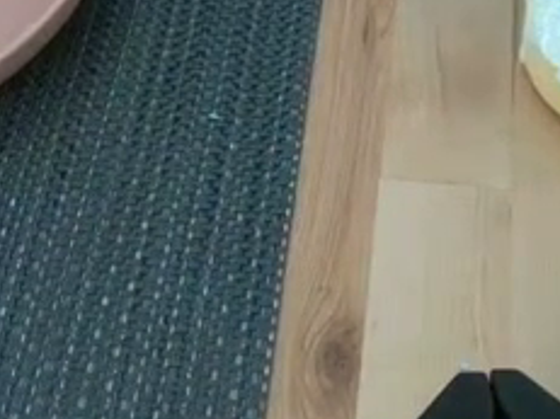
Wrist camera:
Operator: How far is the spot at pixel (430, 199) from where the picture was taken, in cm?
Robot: 25.1
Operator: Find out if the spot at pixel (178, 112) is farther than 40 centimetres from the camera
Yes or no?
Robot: No
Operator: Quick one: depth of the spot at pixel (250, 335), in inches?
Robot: 9.2
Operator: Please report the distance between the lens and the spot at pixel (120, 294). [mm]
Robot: 244
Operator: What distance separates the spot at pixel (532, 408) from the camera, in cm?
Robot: 8.6
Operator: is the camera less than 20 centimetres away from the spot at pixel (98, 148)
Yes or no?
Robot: No
